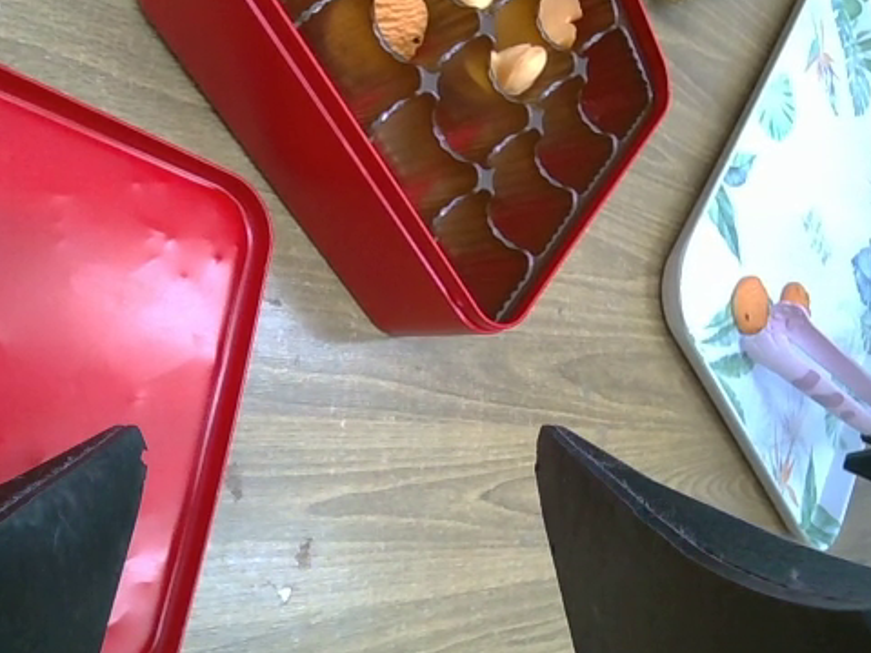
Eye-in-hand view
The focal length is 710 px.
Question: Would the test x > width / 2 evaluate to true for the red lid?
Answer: no

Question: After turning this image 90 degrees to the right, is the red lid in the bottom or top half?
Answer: top

